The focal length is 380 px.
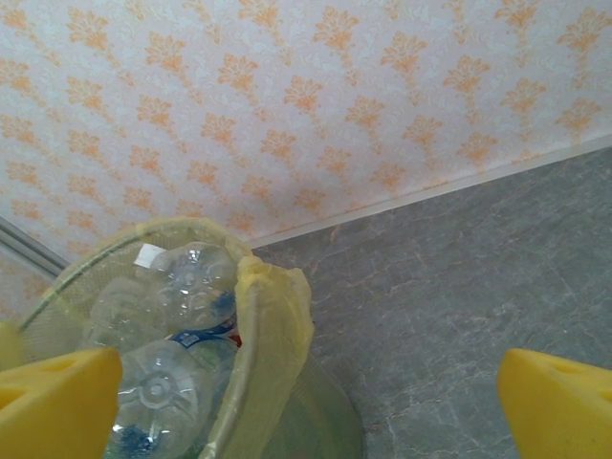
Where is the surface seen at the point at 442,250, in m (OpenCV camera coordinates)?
(0.188, 0.034, 0.531)

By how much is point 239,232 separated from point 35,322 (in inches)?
16.64

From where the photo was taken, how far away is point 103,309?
30.5 cm

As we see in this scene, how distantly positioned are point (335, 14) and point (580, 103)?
0.37m

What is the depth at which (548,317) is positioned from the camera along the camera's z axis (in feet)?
1.37

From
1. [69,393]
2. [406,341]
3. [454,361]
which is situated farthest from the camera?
[406,341]

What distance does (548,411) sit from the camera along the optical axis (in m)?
0.08

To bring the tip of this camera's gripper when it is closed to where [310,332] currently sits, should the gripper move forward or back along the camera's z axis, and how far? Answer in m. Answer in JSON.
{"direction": "forward", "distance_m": 0.185}

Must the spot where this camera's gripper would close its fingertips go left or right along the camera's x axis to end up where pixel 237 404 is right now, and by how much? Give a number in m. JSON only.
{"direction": "left", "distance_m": 0.037}

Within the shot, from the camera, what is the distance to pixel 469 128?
1.838 feet

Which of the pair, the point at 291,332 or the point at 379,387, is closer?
the point at 291,332

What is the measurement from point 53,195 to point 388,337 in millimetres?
631

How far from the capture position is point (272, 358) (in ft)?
0.73

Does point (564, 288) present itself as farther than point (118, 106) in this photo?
No

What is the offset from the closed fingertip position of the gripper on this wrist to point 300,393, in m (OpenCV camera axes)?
(-0.007, 0.090, 0.186)

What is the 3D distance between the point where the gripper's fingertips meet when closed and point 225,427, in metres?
0.12

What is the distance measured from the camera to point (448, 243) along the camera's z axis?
21.02 inches

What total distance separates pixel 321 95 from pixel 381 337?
341 millimetres

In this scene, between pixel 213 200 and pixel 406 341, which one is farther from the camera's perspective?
pixel 213 200

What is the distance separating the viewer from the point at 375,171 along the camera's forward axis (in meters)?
0.62

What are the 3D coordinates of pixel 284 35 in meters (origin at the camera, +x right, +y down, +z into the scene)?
(-0.032, -0.241, 0.471)

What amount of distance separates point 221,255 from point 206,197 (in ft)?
1.42

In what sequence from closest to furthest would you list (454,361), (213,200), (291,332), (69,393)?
(69,393)
(291,332)
(454,361)
(213,200)

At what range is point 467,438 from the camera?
1.237ft

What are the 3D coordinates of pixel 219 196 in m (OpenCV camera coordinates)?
(-0.161, -0.053, 0.668)

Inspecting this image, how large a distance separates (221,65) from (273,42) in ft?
0.25

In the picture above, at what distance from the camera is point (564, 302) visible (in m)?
0.42
